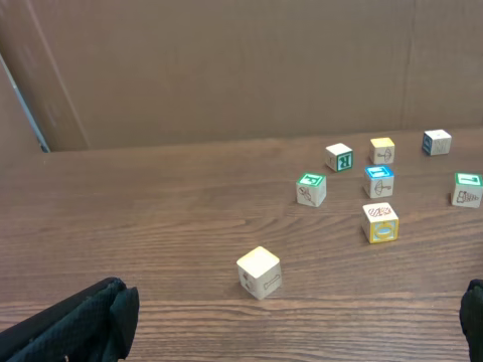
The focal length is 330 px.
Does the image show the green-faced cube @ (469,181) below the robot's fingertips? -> no
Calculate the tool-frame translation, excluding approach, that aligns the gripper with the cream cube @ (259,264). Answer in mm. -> left 26, down 125
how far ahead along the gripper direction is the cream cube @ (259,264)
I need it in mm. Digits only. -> 163
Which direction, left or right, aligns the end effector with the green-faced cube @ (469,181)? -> right
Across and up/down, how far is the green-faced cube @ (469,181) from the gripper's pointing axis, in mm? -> right 215, down 96
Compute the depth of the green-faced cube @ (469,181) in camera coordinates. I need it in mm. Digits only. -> 384
